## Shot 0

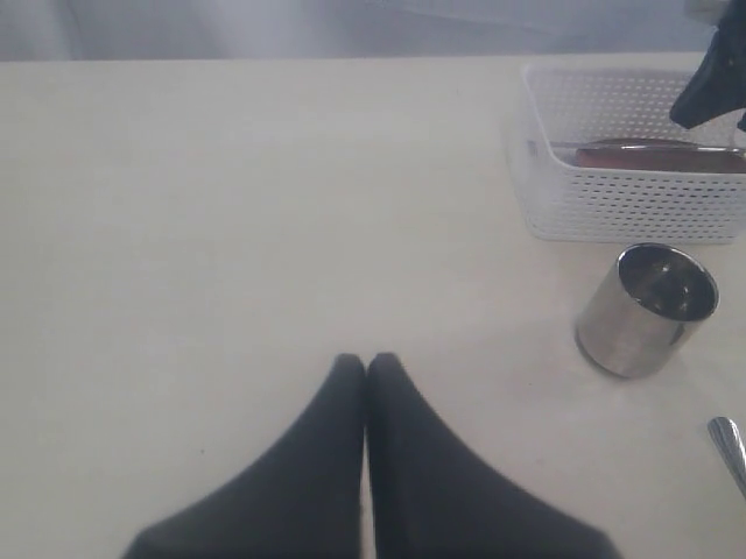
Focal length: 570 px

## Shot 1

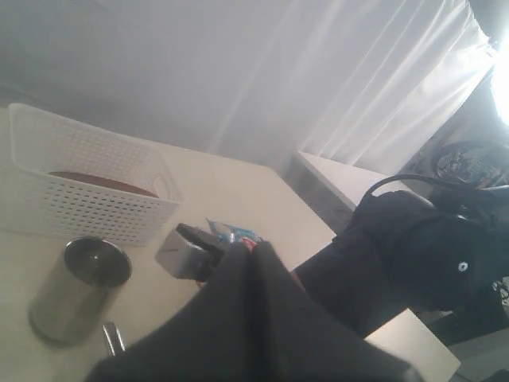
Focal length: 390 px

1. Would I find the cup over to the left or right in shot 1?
Left
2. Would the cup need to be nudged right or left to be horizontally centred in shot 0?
Left
